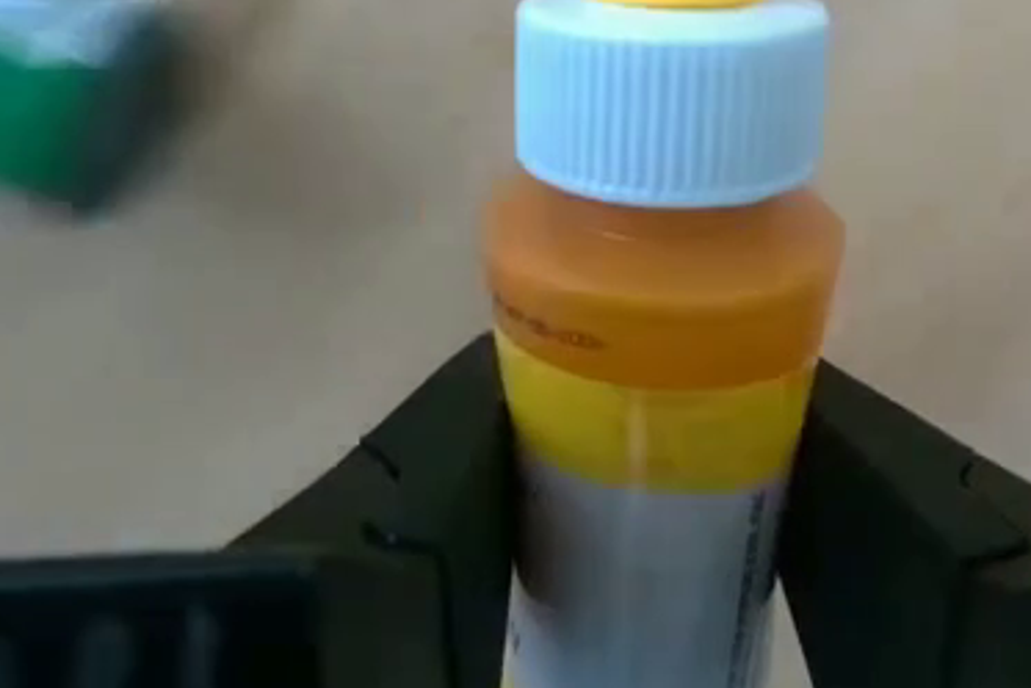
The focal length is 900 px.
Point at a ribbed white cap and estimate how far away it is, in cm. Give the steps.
Pixel: (664, 92)
Edge pixels: (517, 91), (821, 103)
Apparent size = sqrt((821 - 517)^2 + (103 - 91)^2) = 304 px
Physical size: about 2.6 cm
Distance = focal length * physical size / apparent size = 900 * 2.6 / 304 = 7.7 cm
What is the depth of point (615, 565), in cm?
8.5
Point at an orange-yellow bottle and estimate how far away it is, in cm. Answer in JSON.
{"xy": [659, 225], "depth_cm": 7.6}
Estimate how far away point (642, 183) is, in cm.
7.4
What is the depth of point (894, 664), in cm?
7.2
